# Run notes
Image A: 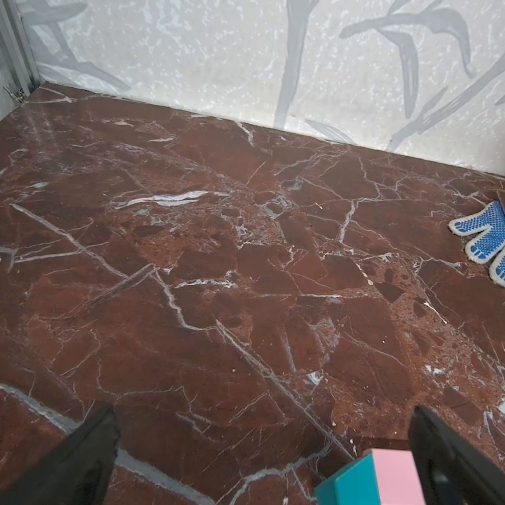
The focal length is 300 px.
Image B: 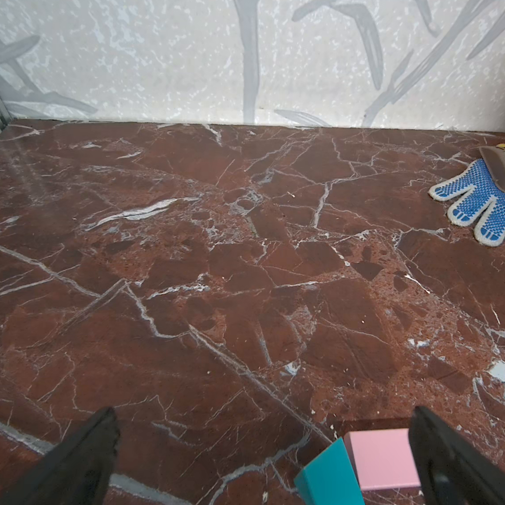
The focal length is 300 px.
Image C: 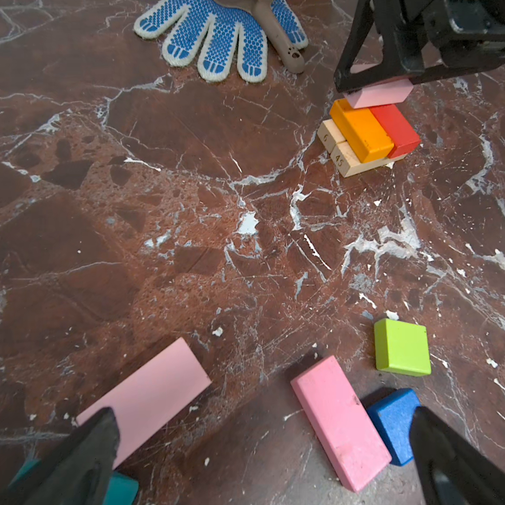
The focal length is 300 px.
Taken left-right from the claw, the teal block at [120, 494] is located 6.8 cm to the left.
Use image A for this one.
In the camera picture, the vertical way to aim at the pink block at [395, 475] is down.
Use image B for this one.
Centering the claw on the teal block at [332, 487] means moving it 4.1 cm to the right and 10.2 cm down.
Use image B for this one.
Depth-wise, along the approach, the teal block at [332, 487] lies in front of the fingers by 3.4 cm.
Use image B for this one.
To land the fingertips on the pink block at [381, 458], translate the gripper 7.7 cm to the right, 10.9 cm down and 5.3 cm forward.
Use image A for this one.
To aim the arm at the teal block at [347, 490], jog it 4.9 cm to the right and 10.3 cm down.
